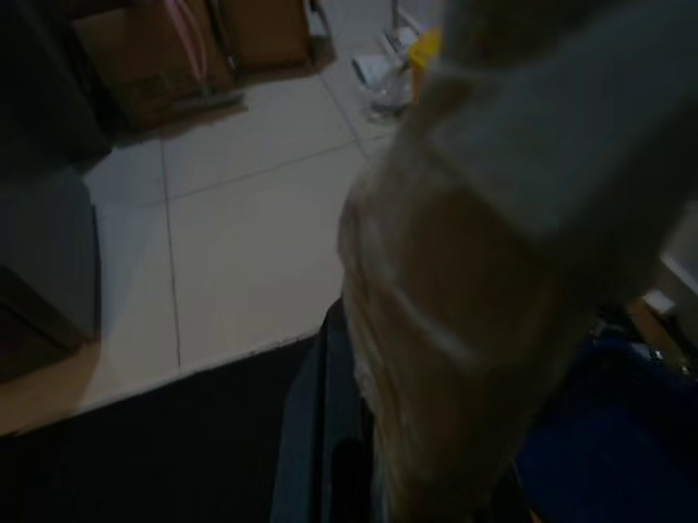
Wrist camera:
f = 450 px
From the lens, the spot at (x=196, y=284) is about 92.5 cm away.
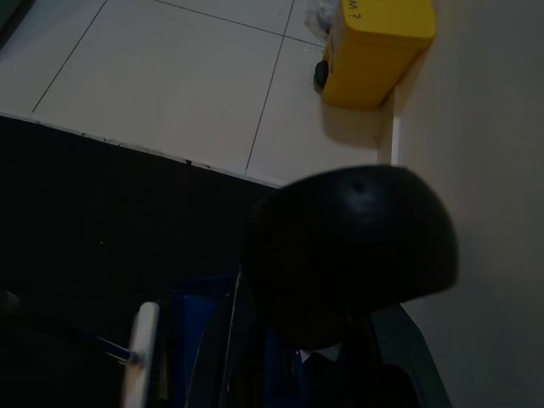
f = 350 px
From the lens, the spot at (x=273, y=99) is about 94.3 cm away.
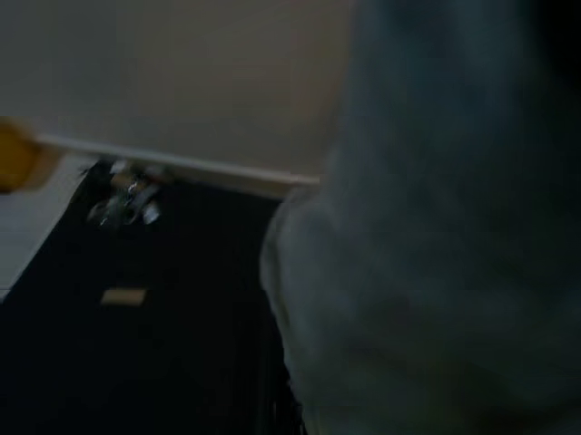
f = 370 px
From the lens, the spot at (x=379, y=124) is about 8.4 cm away.
